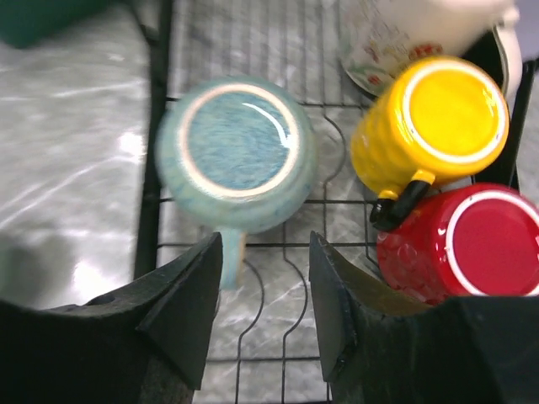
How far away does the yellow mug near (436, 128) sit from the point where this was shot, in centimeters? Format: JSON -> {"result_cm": 21.0}
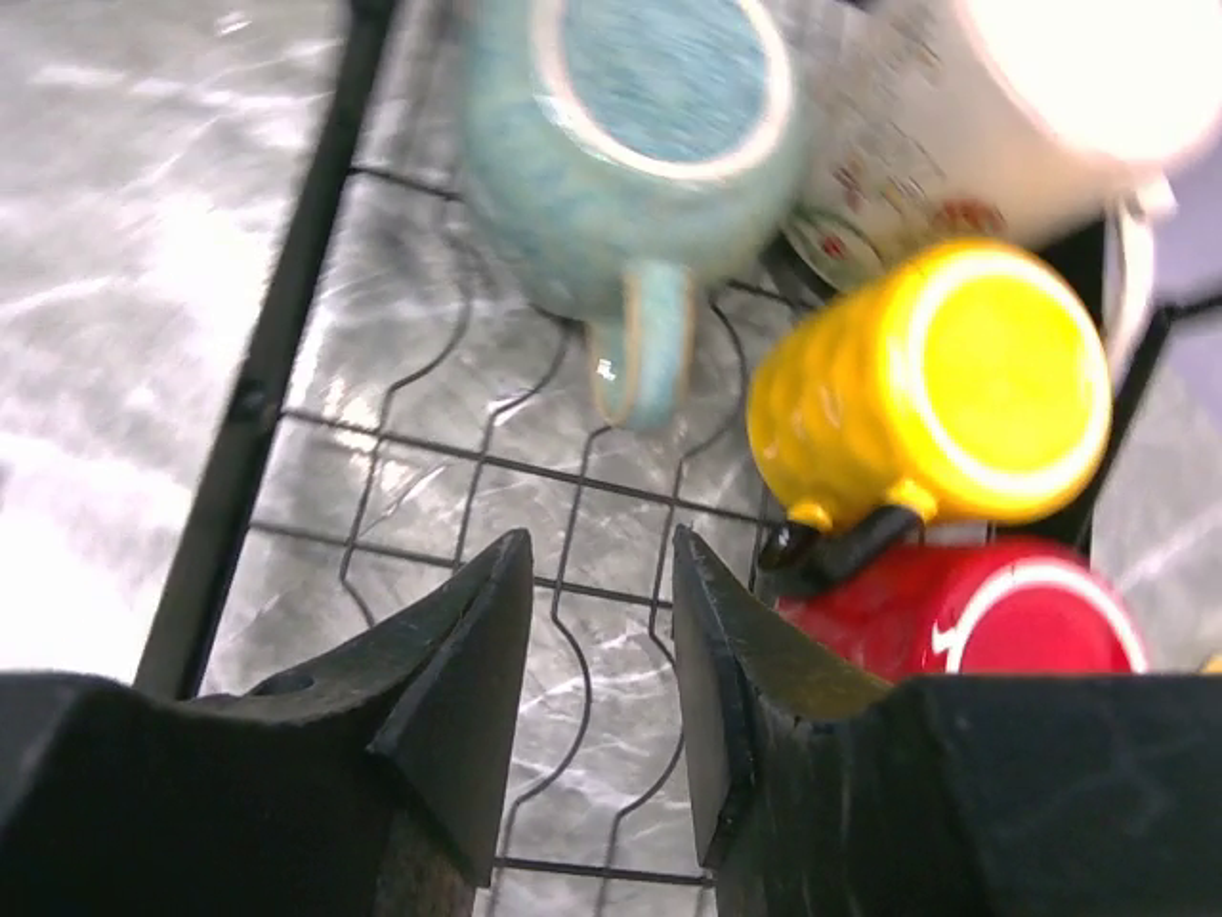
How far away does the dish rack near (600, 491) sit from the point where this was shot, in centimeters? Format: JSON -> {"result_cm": 29.0}
